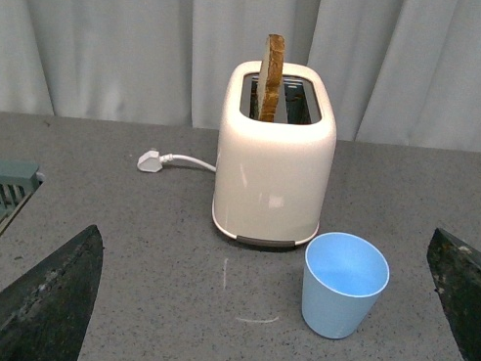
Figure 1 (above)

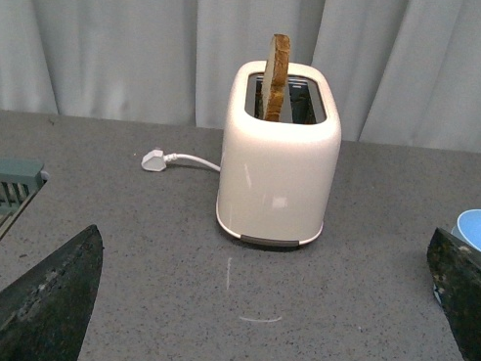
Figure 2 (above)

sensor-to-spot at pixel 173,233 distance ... 498 mm
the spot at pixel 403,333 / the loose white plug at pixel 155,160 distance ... 401 mm
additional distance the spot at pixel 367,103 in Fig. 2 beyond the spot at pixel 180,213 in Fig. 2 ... 164 mm
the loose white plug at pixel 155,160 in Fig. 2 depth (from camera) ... 600 mm
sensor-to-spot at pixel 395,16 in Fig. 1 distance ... 604 mm
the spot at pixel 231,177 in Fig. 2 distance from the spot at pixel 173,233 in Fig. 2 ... 118 mm
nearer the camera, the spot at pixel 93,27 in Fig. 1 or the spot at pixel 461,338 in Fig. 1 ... the spot at pixel 461,338 in Fig. 1
